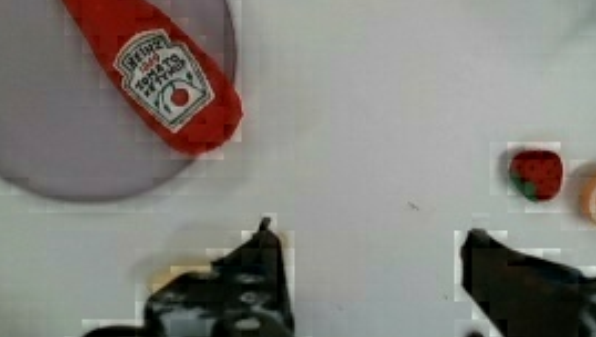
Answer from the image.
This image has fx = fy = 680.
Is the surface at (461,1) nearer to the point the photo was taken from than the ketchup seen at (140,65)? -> no
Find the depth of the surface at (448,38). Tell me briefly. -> Estimated at 0.571 meters.
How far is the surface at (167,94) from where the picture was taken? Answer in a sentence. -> I'd say 0.467 meters.
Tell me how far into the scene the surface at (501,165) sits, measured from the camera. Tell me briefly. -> About 0.576 meters.
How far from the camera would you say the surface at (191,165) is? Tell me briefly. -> Somewhere near 0.537 meters.
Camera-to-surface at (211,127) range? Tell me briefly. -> Maybe 0.472 meters.
